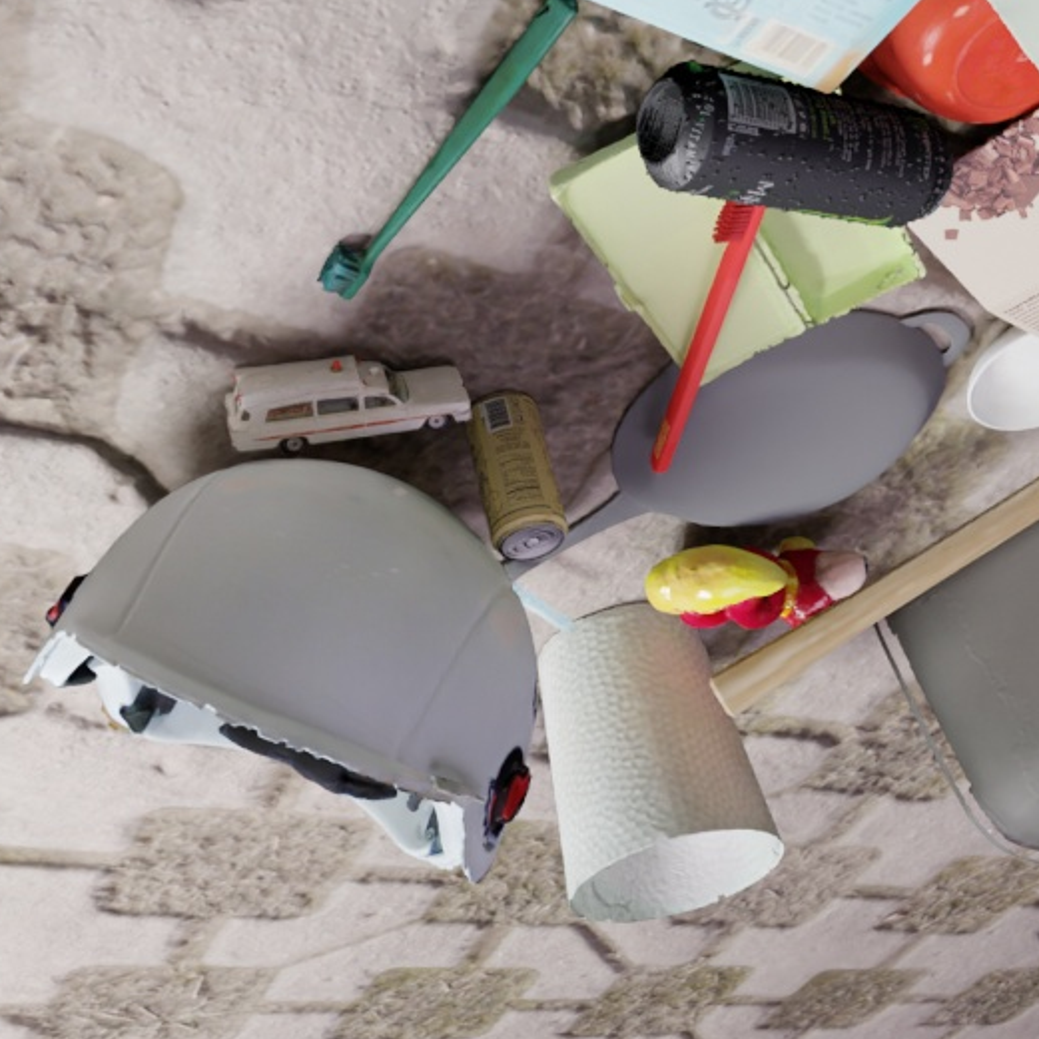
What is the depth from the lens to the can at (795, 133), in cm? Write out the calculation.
Edges: (635, 117), (950, 183)
Physical size across the line of sight ~ 13.4 cm
Size in pixels = sqrt((950 - 635)**2 + (183 - 117)**2) = 322 px
Focal length ~ 1830 px
Distance = focal length * physical size / size in pixels = 1830 * 13.4 / 322 = 76.2 cm
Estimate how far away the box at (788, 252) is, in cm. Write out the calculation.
Edges: (553, 176), (896, 290)
Physical size across the line of sight ~ 16.8 cm
Size in pixels = sqrt((896 - 553)**2 + (290 - 176)**2) = 361 px
Distance = focal length * physical size / size in pixels = 1830 * 16.8 / 361 = 85.2 cm
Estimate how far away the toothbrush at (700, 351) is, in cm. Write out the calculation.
Edges: (744, 204), (667, 470)
Physical size across the line of sight ~ 13.4 cm
Size in pixels = sqrt((744 - 667)**2 + (470 - 204)**2) = 277 px
Distance = focal length * physical size / size in pixels = 1830 * 13.4 / 277 = 88.5 cm
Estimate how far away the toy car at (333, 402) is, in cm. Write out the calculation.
Edges: (226, 415), (465, 387)
Physical size across the line of sight ~ 11.5 cm
Size in pixels = sqrt((465 - 226)**2 + (415 - 387)**2) = 241 px
Distance = focal length * physical size / size in pixels = 1830 * 11.5 / 241 = 87.3 cm
